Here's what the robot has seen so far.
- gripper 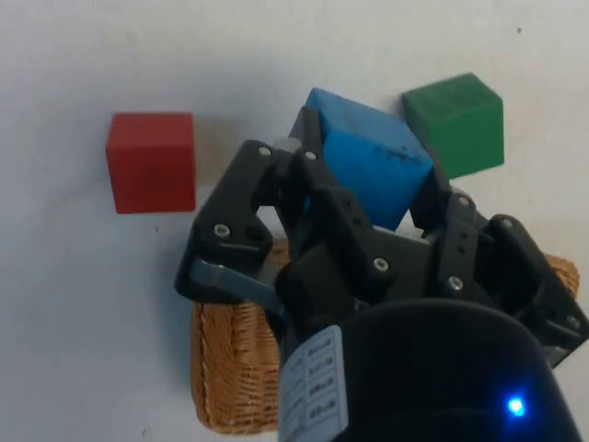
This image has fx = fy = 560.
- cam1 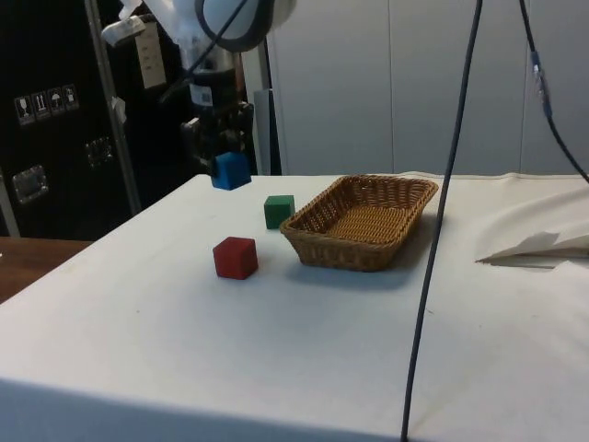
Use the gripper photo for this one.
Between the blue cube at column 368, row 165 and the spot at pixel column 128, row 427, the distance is 44.8 cm.
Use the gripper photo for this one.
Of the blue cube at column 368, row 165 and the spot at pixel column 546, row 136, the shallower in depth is the blue cube at column 368, row 165.
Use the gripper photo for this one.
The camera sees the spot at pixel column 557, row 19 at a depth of 37.3 cm.
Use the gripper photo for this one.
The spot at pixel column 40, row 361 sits 48.3 cm from the camera.
